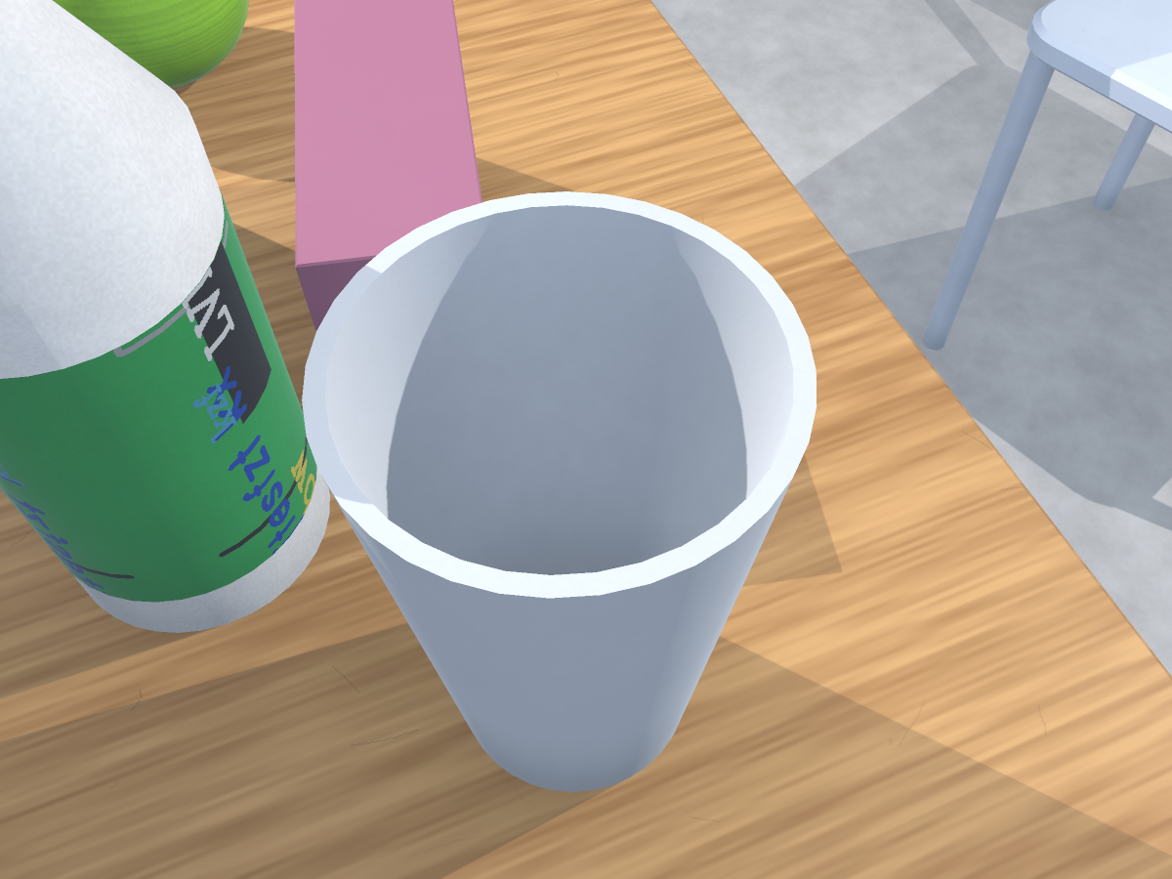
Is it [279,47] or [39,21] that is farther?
[279,47]

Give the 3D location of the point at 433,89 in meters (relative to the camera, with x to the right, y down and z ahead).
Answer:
(-0.036, -0.082, 0.257)

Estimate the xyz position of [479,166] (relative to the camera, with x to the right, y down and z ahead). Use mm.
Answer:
(-32, -81, 326)

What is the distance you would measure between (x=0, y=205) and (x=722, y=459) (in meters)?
0.113

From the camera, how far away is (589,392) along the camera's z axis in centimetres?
19.5

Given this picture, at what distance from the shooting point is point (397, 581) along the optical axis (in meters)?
0.143

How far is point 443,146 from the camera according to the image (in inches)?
9.65

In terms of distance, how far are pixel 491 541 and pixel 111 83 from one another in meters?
0.106

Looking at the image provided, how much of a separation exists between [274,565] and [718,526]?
13.4cm

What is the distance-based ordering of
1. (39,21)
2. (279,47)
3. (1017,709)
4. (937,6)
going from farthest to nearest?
(937,6) > (279,47) > (1017,709) > (39,21)

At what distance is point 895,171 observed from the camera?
1.596m

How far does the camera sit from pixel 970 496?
0.258 m

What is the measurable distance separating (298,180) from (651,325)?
0.337 ft

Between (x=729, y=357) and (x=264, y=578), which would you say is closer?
(x=729, y=357)

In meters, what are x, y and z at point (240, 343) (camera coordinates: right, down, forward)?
(-0.061, -0.017, 0.195)

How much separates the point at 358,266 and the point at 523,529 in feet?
0.211

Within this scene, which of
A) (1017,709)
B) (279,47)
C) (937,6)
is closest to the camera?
(1017,709)

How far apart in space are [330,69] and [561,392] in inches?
4.63

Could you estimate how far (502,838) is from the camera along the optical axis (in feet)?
0.703

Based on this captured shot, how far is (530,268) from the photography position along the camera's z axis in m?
0.173

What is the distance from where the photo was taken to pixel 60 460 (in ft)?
0.606

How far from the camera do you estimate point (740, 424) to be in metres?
0.171
